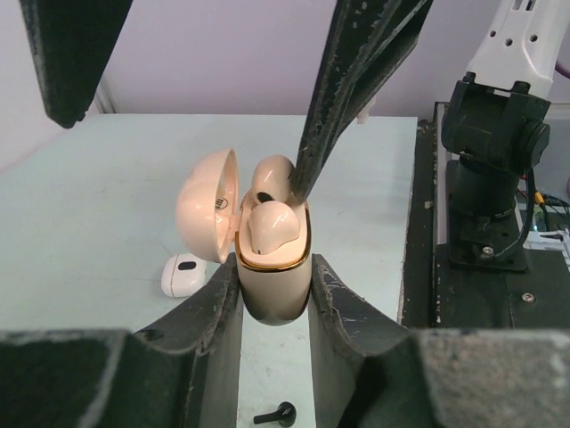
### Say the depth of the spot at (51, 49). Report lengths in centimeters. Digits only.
12.2

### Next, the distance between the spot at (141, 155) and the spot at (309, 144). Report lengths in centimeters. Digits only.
62.2

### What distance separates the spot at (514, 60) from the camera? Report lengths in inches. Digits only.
12.9

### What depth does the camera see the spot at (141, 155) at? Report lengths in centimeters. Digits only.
67.2

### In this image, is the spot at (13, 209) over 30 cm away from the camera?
Yes

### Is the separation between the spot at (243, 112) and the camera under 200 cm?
Yes

